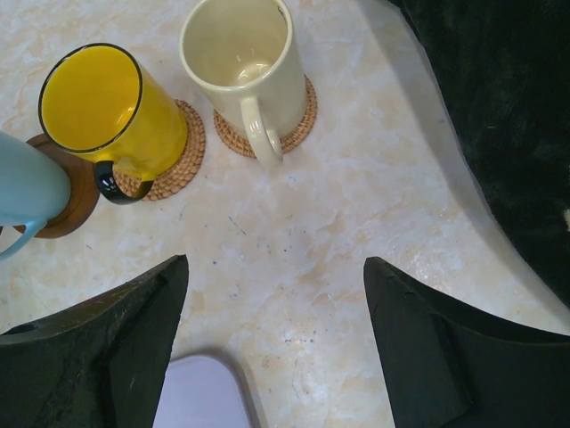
depth from camera for the spot at pixel (77, 310)
[millimetres] Return JSON. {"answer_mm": 87}
For my depth test, please say which of the spot at pixel (293, 362) and the spot at pixel (515, 69) is the farther object. Return JSON. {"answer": "spot at pixel (293, 362)"}
I need to know if the spot at pixel (239, 111) is closer than 200 mm to the camera. Return JSON. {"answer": false}
Give me the depth of the spot at pixel (210, 182). [millimetres] Return JSON. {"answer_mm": 329}
Distance of the spot at pixel (175, 29) from the lens, in millimetres? Return JSON. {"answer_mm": 365}
Compute the depth of the spot at pixel (89, 139) in camera coordinates. [millimetres] Return JSON. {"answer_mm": 300}
Straight-line distance, the spot at pixel (77, 310) to the spot at pixel (210, 182), in millimetres? Return JSON. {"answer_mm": 249}
